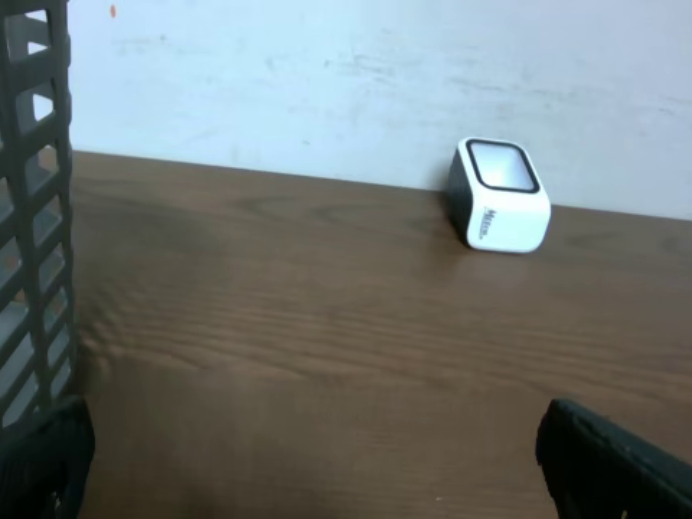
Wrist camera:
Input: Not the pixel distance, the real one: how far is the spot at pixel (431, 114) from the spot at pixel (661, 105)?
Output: roughly 28.8 centimetres
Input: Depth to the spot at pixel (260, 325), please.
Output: roughly 36.2 centimetres
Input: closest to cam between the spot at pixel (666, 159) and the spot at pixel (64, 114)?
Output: the spot at pixel (64, 114)
